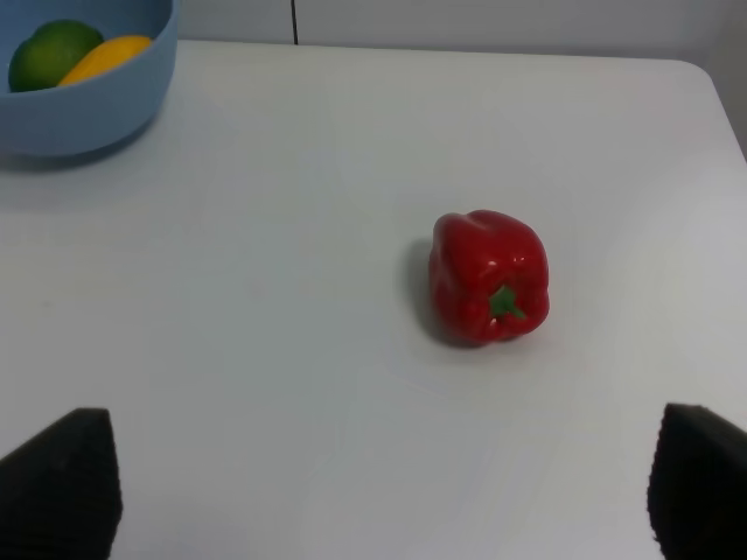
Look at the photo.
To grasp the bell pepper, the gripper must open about 76mm.
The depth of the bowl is 523mm.
